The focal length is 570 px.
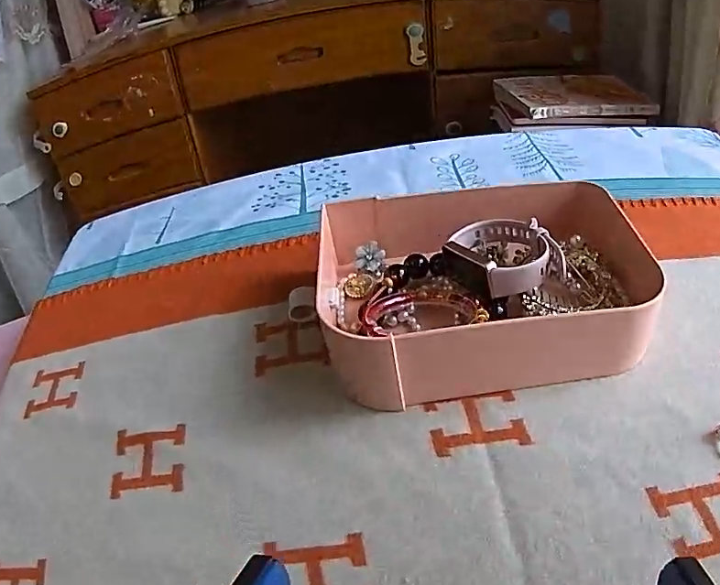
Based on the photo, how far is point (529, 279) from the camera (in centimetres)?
29.2

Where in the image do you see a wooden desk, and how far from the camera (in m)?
(306, 63), 1.060 m

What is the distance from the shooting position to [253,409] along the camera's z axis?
0.294 meters

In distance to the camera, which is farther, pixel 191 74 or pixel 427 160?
pixel 191 74

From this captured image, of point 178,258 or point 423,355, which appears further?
point 178,258

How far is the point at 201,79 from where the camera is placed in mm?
1063

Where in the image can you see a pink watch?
(498,255)

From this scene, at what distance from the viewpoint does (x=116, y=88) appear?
3.425 feet

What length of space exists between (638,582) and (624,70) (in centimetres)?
107.3

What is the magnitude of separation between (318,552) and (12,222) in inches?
48.38

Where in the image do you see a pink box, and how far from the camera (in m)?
[517,361], 0.260 m

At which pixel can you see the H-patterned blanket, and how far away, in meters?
(379, 493), 0.240 meters

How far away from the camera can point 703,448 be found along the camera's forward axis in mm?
224

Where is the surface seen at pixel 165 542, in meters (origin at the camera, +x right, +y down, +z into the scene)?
(-0.098, 0.112, 0.239)

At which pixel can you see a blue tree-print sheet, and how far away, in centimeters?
(471, 168), 47.0 centimeters

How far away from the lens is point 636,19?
908 mm

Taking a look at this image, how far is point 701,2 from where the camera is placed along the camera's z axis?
0.633 meters

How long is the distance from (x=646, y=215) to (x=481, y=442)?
0.793 feet

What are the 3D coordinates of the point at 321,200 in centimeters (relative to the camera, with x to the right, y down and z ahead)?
(-3.3, -7.7, 46.3)

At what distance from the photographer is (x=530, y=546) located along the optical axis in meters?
0.206

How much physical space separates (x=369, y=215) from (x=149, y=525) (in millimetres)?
220

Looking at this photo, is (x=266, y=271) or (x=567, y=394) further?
(x=266, y=271)
